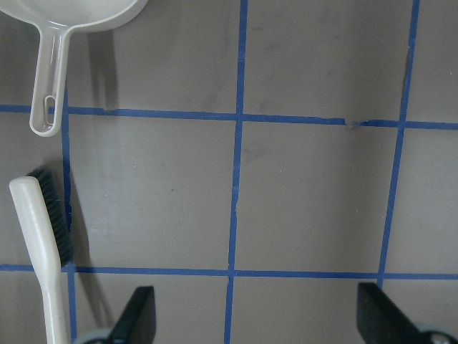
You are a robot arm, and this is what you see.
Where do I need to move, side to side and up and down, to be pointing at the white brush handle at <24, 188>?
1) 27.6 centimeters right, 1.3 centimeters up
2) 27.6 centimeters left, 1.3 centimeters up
2) 27.6 centimeters left, 1.3 centimeters up
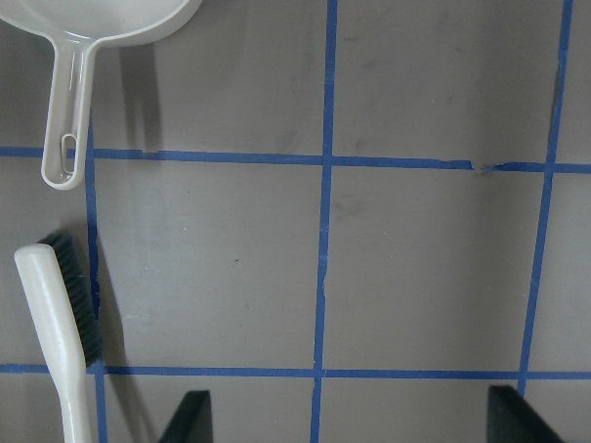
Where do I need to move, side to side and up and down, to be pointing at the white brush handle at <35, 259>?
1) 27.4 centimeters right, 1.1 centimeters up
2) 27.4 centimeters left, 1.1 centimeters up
2) 27.4 centimeters left, 1.1 centimeters up
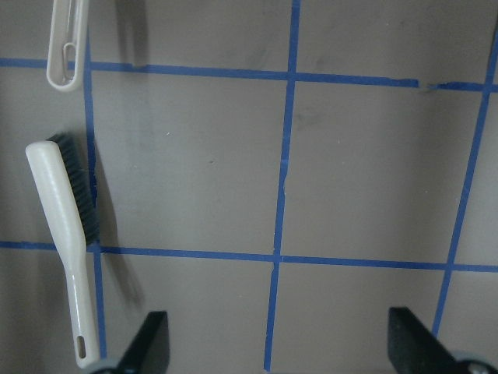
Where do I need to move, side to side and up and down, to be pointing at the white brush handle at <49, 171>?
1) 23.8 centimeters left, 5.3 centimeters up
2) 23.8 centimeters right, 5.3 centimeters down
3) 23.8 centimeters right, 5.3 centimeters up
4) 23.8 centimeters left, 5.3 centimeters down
1) 23.8 centimeters left, 5.3 centimeters up
